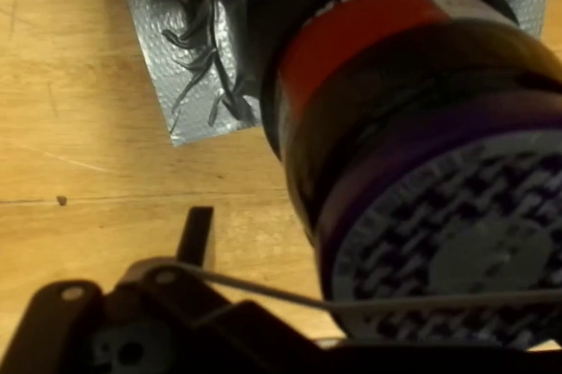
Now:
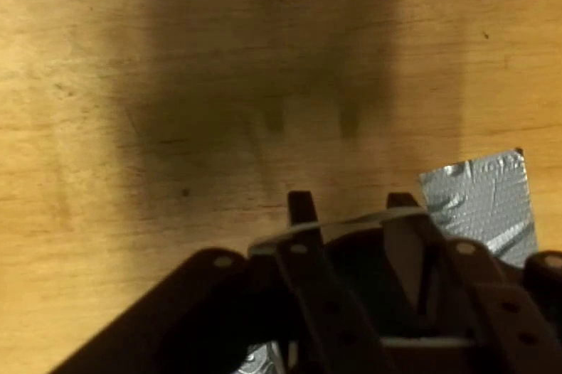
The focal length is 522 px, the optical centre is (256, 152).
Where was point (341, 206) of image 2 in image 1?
out of view
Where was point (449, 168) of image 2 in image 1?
out of view
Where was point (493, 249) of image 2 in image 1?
out of view
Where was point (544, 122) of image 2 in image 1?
out of view
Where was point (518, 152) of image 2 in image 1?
out of view
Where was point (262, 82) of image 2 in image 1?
out of view
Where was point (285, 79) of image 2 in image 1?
out of view
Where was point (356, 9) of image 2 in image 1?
out of view
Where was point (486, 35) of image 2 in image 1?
out of view
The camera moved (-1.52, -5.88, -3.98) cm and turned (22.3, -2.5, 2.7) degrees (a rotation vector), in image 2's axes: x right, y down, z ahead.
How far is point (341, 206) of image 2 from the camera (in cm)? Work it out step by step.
Match in image 1: out of view, so can't triangulate
Depth: about 24.0 cm
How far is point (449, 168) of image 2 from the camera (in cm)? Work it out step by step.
Match in image 1: out of view, so can't triangulate
Depth: about 23.8 cm
